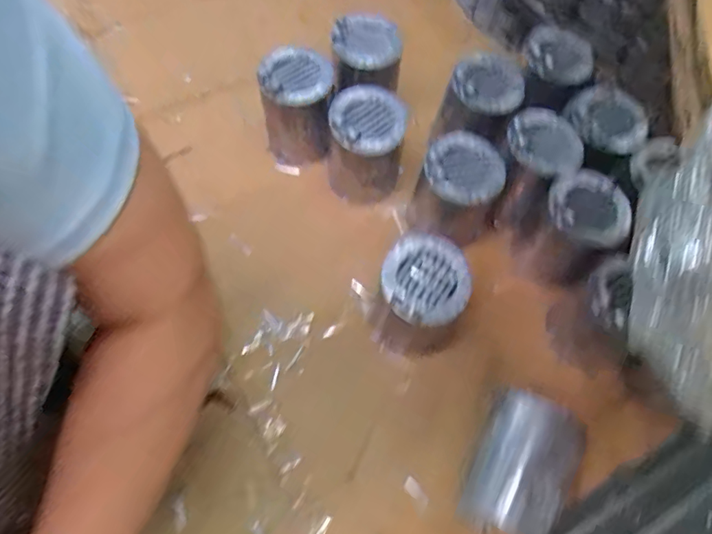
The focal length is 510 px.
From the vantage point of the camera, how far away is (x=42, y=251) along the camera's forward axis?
0.228m

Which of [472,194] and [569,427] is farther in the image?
[472,194]

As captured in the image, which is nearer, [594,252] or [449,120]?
[594,252]

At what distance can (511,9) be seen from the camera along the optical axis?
44.18 inches

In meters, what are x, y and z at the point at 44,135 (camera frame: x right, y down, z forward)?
(-0.128, -0.054, 0.210)

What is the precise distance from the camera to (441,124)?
640 millimetres

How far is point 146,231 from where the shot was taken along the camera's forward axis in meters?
0.273

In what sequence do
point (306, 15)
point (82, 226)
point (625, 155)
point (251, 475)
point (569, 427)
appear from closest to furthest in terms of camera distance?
point (82, 226) < point (569, 427) < point (251, 475) < point (625, 155) < point (306, 15)

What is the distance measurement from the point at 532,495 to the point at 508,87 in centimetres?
44.9

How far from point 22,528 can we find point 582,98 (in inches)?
29.33

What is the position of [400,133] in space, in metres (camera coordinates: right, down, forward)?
(0.049, -0.147, 0.566)

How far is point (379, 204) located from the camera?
0.639 metres

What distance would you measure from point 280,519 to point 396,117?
42.9 centimetres

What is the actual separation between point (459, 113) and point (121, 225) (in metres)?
0.454

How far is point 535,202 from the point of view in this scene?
23.62 inches

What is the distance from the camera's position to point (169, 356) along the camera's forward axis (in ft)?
0.958

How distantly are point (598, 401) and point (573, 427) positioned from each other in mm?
155

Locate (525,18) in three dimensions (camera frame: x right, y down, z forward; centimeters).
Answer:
(35.6, -52.2, 107.3)

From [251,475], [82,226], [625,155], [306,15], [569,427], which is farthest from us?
[306,15]

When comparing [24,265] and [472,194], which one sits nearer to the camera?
[24,265]

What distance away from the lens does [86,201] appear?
224 millimetres

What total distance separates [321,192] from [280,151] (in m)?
0.075

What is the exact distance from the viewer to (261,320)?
0.582 m
